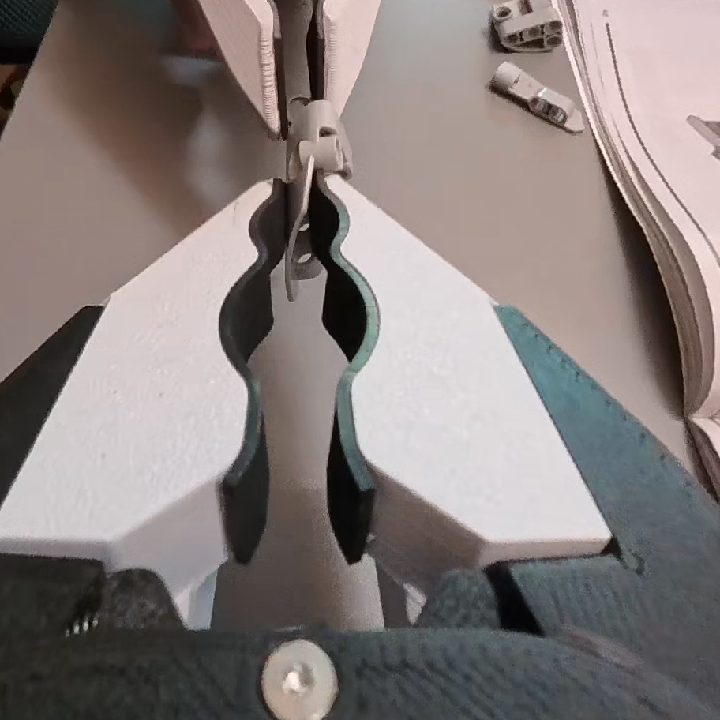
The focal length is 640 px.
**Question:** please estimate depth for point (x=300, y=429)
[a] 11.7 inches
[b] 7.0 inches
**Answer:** b

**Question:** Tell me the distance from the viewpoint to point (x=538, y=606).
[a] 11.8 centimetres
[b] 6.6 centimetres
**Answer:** b

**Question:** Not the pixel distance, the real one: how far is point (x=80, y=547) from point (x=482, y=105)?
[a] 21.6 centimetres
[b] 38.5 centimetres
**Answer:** a

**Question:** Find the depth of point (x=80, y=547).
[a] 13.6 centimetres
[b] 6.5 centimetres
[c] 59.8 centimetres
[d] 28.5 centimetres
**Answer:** b

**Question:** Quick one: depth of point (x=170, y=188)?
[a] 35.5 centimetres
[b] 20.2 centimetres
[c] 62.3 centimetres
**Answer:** b

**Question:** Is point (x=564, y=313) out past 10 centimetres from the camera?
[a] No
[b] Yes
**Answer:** b

